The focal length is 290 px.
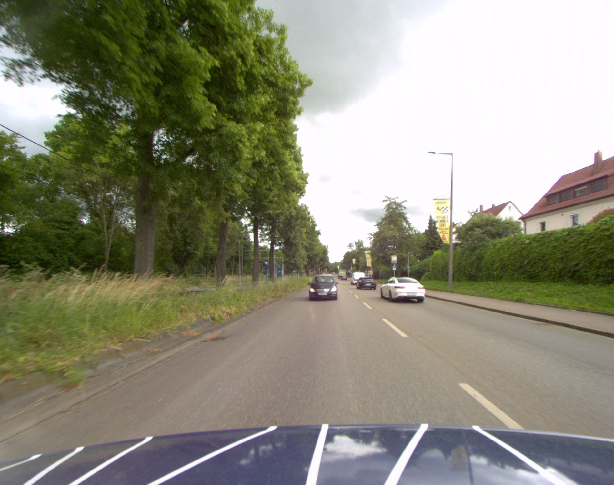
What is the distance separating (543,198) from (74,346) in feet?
138

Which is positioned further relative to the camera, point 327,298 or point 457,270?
point 457,270

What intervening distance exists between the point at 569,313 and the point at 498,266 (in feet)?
29.9

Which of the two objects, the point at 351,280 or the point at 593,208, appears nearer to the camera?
the point at 593,208

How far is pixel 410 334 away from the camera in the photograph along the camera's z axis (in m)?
7.57

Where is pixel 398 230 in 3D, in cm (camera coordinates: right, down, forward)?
(1508, -189, 4753)

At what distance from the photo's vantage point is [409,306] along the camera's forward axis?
1442cm

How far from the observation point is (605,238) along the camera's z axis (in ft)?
37.9

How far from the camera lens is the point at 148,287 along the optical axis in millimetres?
9705

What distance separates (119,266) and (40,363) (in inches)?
1223

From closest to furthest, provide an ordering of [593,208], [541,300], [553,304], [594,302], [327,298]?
1. [594,302]
2. [553,304]
3. [541,300]
4. [327,298]
5. [593,208]

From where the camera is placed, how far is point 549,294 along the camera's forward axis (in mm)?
12896

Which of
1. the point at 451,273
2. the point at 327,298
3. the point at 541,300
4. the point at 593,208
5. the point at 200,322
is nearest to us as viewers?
the point at 200,322

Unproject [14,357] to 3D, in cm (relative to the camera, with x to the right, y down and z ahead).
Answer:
(-417, 167, 433)

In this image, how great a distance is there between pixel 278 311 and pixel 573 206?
29.1 meters

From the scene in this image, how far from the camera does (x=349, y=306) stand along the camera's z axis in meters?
14.9

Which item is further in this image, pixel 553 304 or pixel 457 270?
pixel 457 270

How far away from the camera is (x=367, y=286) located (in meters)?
28.8

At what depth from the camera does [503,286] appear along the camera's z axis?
17.3 metres

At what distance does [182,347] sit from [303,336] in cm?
299

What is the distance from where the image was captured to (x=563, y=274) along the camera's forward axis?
13.8m

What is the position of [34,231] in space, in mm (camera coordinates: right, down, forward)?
(-18513, -619, 21633)

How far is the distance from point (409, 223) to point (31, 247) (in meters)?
44.9
